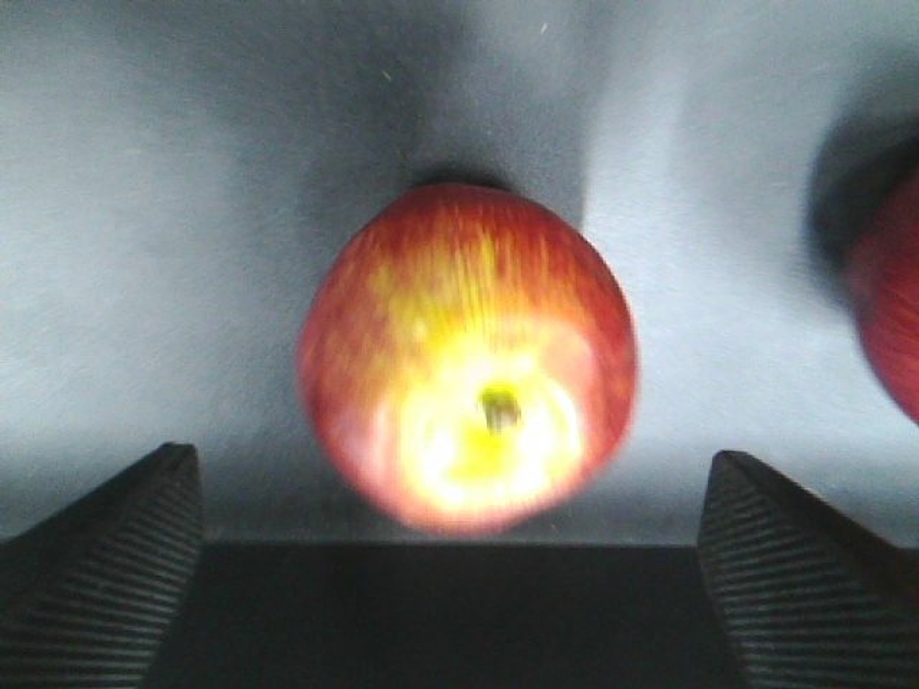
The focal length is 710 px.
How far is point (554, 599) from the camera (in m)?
0.239
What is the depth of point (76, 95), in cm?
18.2
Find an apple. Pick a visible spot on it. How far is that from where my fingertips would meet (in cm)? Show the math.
Where the fingertips would meet: pixel (467, 504), depth ≈ 12.0 cm
Apple: pixel (467, 361), depth ≈ 12.8 cm
Forward = object depth - fingertip depth = 12.8 - 12.0 = 0.8 cm
Right of the fingertips ≈ 0.0 cm
Down from the fingertips ≈ -2.4 cm
Total distance = √(forward² + right² + down²) = √(0.8² + 0.0² + (-2.4)²) = 2.5 cm
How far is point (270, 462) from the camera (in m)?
0.238
